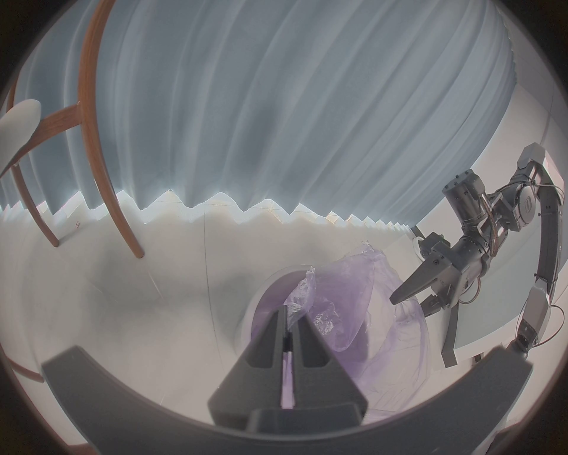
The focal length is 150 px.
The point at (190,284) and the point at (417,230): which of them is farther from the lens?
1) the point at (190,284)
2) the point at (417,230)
2)
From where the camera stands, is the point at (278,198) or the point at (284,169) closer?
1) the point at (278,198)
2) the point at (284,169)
2)
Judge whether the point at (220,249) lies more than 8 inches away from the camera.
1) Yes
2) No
1)
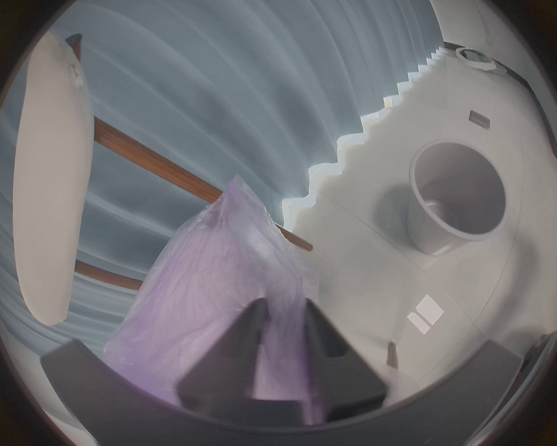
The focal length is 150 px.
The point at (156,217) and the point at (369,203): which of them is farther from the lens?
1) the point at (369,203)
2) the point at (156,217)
1)
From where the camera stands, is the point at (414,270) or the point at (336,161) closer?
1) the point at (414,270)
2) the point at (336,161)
1)
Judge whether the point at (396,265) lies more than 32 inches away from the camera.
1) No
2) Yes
1)
